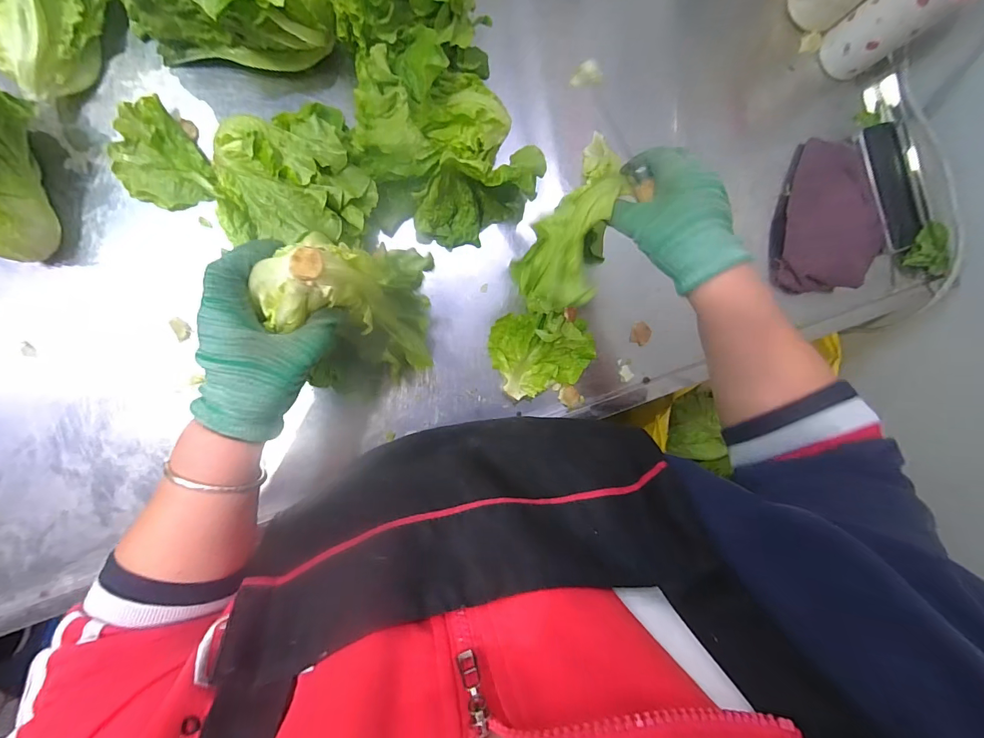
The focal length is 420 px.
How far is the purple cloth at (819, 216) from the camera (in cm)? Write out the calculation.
Opposite edges: (827, 140), (827, 292)
Actual span ≈ 18.8 cm
Span in pixels = 292 - 140 = 152 px
Depth = focal length · actual span / span in pixels = 420 · 18.8 / 152 = 51.9 cm
